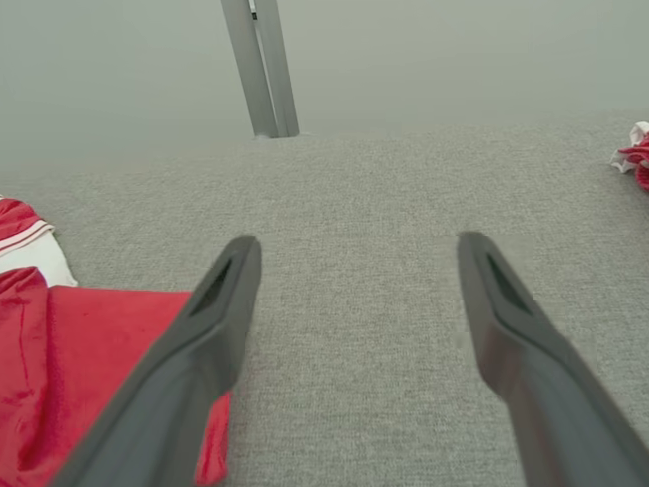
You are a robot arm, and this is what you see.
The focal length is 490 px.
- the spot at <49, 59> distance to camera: 0.748 metres
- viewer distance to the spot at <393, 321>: 0.243 metres
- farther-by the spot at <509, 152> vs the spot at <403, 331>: 0.136 metres
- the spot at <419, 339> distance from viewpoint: 0.233 metres
